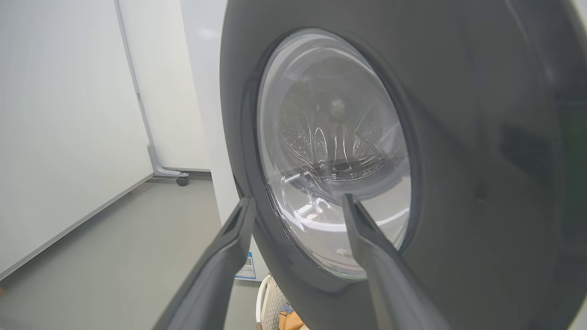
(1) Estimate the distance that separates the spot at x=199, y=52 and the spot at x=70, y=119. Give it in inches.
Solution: Just about 29.1 in.
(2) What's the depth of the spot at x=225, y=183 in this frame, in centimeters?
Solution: The camera is 50.4 cm from the spot at x=225, y=183.
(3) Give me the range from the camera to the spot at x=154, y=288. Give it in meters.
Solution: That's 0.636 m.
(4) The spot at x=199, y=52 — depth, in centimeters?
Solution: I'd say 38.9 cm.
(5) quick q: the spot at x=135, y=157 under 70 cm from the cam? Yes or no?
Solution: no
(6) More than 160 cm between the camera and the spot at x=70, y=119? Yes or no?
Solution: no
